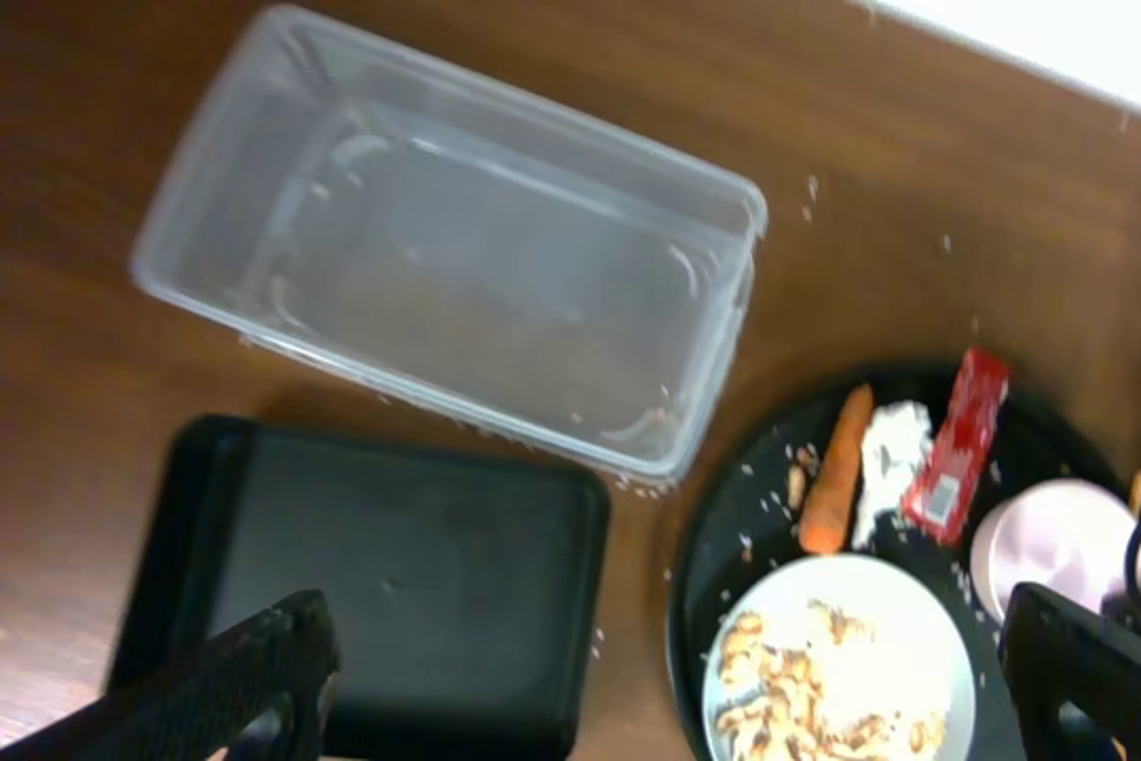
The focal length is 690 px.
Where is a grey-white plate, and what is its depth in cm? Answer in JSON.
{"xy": [941, 633], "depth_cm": 47.3}
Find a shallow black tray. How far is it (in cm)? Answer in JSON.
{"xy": [360, 571], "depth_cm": 44.3}
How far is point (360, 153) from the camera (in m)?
0.491
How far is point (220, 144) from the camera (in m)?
0.392
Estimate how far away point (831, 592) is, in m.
0.472
